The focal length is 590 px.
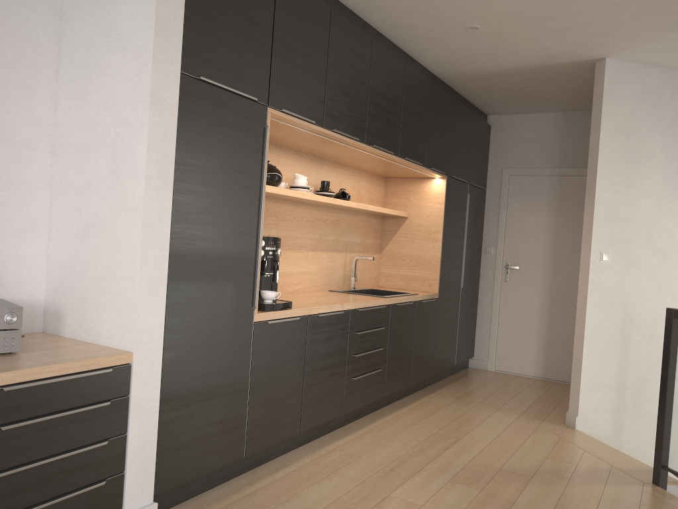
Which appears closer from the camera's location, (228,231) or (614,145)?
(228,231)

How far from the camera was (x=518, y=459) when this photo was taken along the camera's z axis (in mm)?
3571

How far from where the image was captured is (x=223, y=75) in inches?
105

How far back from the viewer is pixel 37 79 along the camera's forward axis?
253cm

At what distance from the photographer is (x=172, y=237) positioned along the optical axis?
8.09 feet

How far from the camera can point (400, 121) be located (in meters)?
4.30

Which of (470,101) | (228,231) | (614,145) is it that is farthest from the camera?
(470,101)

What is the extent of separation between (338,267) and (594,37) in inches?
97.7

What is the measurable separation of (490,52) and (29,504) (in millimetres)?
3904

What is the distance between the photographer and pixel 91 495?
2.21 metres

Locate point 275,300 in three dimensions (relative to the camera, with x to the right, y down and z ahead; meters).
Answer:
(-0.36, 0.26, 3.33)

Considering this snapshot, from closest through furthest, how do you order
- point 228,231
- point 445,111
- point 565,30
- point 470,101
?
point 228,231 < point 565,30 < point 445,111 < point 470,101

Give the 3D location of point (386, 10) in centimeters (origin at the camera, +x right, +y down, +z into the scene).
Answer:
(30, -152, 366)

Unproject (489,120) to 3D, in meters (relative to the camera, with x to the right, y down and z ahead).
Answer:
(1.61, -1.43, 6.26)

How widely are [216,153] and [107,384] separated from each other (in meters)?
1.09

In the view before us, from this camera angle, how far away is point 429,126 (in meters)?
4.78

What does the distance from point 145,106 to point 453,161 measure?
3.51 metres

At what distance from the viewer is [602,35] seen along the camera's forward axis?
3817 millimetres

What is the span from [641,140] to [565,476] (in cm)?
250

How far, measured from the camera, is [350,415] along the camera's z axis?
406 cm

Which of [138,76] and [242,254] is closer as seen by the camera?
[138,76]

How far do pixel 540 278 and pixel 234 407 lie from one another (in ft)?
13.2

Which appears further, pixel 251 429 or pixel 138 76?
pixel 251 429
